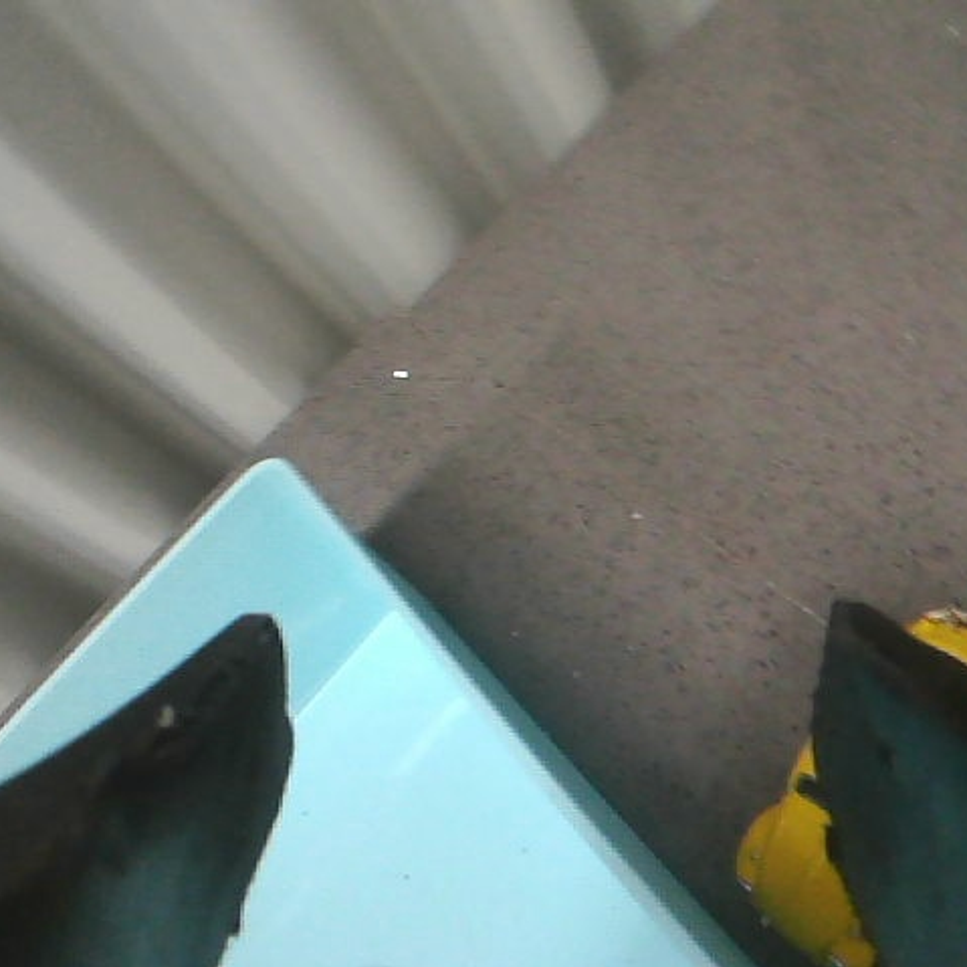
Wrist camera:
The horizontal offset in the image from the tool tip to the yellow car is 69 mm to the right.
The scene depth at the yellow car is 267 mm.
According to the wrist camera, the yellow car sits relative to the claw's center line at 132 mm down.
